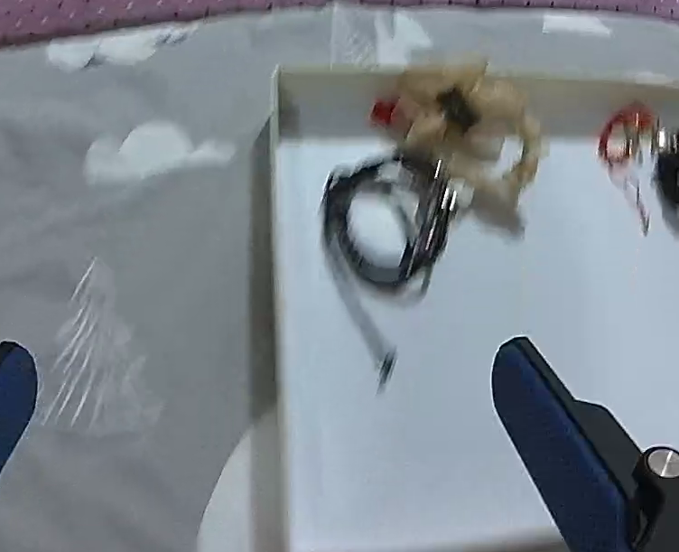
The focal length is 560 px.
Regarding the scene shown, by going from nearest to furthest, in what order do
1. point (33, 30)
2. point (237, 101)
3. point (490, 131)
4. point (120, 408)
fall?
point (120, 408), point (490, 131), point (237, 101), point (33, 30)

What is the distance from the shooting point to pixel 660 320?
267 mm

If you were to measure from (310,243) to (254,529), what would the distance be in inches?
5.34

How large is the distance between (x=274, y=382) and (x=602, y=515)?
17.7 cm

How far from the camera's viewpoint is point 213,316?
24.8 cm

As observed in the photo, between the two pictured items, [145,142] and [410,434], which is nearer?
[410,434]

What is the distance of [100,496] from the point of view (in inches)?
7.99

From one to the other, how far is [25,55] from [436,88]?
27.4 centimetres

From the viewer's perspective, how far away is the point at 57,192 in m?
0.268

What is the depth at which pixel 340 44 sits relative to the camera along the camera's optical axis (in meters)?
0.341

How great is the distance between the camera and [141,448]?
21.6cm

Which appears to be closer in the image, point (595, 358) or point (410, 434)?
point (410, 434)

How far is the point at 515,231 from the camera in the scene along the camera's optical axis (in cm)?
28.4

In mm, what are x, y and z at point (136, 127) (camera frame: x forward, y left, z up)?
(293, 114, 83)

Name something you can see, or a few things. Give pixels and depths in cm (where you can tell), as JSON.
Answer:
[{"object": "beige scrunchie", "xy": [469, 130], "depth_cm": 28.9}, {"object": "white tray", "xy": [441, 428], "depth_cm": 23.4}, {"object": "red string bracelet", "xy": [622, 139]}, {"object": "black cord bracelet", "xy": [373, 230]}]

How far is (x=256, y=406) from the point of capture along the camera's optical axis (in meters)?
0.232

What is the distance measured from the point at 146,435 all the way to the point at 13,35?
0.870m

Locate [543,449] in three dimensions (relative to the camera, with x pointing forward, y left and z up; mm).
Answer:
(96, -38, -33)
